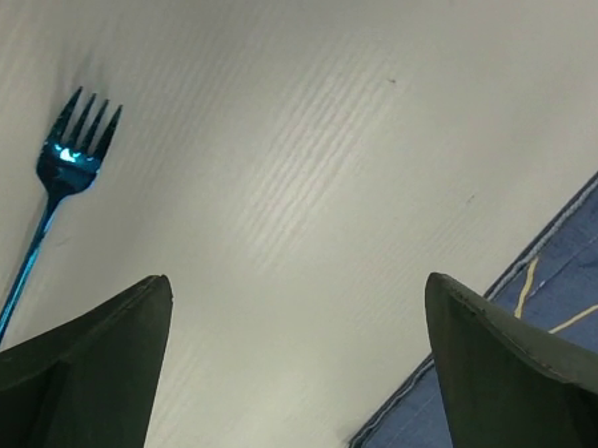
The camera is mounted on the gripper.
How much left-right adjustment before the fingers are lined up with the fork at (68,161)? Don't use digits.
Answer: Left: ten centimetres
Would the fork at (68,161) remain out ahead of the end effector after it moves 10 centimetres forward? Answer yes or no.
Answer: No
